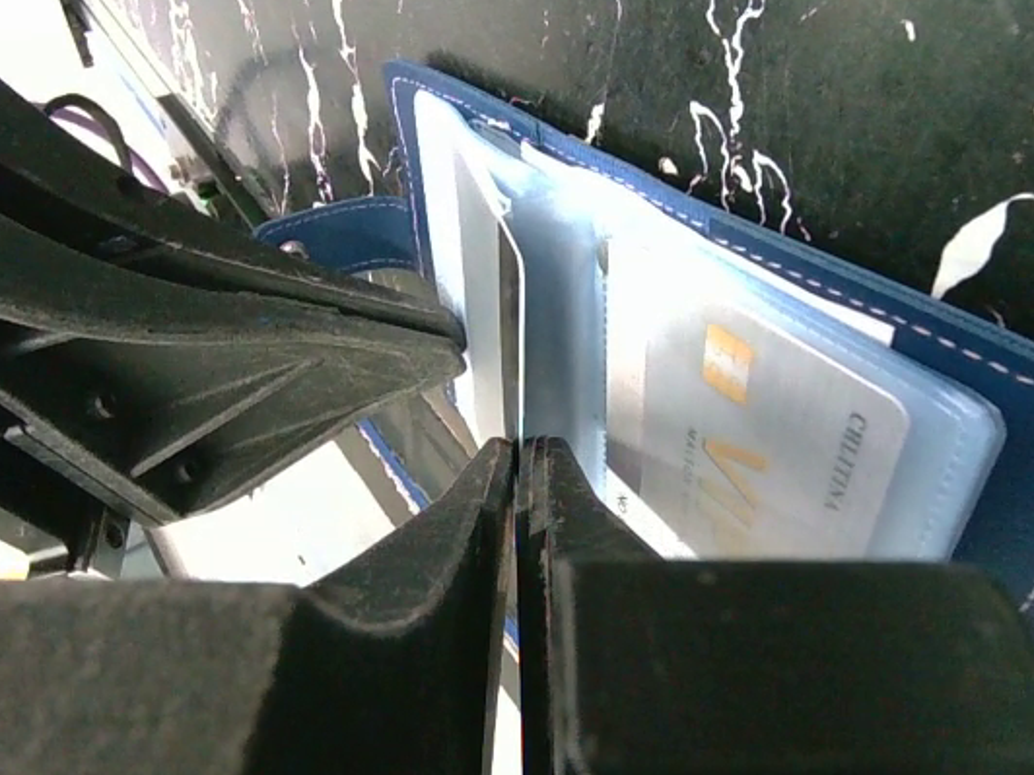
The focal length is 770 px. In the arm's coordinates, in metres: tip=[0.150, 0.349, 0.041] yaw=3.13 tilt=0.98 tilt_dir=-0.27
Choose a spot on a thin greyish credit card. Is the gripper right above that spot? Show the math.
Thin greyish credit card: at (747, 438)
Where the gripper would land: (564, 427)
Error right in the image ≈ 0.040 m
Error up in the image ≈ 0.026 m
Image right, in the arm's axes = (cos(yaw), sin(yaw)) = (cos(3.13), sin(3.13)) = (-1.000, 0.012)
Image up, in the arm's axes = (-sin(yaw), cos(yaw)) = (-0.012, -1.000)
Move = error right * image right + error up * image up = 0.040 * (-1.000, 0.012) + 0.026 * (-0.012, -1.000) = (-0.040, -0.026) m
Goal = tip + move = (0.150, 0.349) + (-0.040, -0.026) = (0.110, 0.323) m
Length of the move = sqrt((-0.040)^2 + (-0.026)^2) = 0.048 m
Lined up (within 0.02 m)? 0.048 >= 0.02, so no
